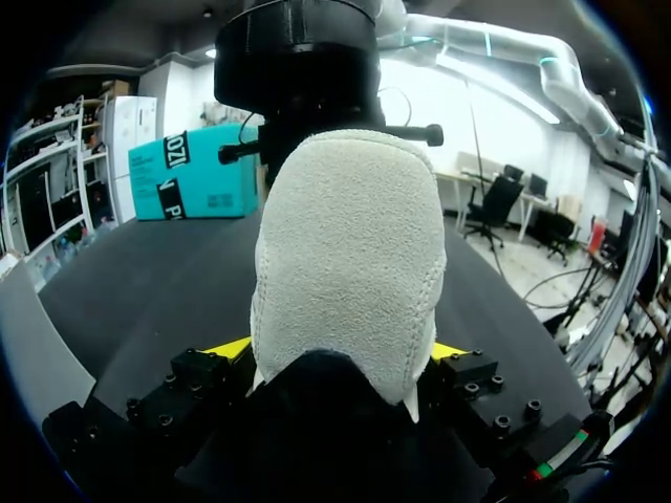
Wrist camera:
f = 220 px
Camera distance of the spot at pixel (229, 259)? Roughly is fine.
About 9 inches.

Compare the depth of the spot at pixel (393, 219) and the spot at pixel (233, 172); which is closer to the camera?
The spot at pixel (393, 219).

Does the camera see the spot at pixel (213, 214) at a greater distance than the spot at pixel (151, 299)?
Yes.

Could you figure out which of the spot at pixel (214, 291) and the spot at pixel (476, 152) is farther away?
The spot at pixel (476, 152).

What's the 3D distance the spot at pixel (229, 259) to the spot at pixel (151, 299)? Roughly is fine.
About 4 inches.

